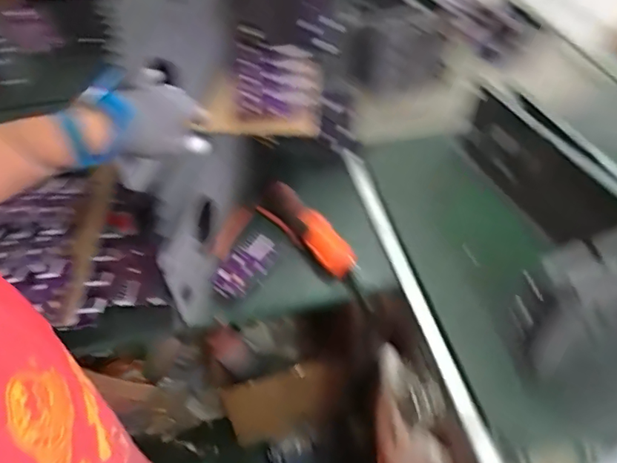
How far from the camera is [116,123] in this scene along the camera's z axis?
0.503 m

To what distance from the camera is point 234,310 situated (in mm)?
730

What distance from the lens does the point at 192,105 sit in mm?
638

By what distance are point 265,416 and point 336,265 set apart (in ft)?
2.166

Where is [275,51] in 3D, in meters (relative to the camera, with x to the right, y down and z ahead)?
(-0.057, -0.313, 0.886)

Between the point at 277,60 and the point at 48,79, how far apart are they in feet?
2.257

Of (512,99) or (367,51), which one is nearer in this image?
(512,99)

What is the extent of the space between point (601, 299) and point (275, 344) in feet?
2.633

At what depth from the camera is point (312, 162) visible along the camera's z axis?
959mm

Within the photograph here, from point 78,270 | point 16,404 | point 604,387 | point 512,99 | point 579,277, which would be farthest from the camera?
point 512,99

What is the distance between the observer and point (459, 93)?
1.065m

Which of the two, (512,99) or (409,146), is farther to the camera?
(409,146)

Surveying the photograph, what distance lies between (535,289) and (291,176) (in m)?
0.503

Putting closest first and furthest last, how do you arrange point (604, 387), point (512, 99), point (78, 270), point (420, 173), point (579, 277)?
point (579, 277)
point (604, 387)
point (78, 270)
point (512, 99)
point (420, 173)

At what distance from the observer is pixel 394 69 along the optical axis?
1070mm

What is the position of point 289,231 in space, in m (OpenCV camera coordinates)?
(-0.030, -0.001, 0.821)

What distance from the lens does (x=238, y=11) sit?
907 millimetres

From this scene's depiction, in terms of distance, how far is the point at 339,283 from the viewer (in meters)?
0.757

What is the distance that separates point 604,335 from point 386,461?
1.165 ft

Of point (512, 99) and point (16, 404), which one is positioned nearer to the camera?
point (16, 404)

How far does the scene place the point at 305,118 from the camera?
78.5cm

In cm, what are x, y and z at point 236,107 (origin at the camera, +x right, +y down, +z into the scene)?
(-11.1, -19.1, 78.6)

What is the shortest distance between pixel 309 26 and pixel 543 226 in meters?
0.510
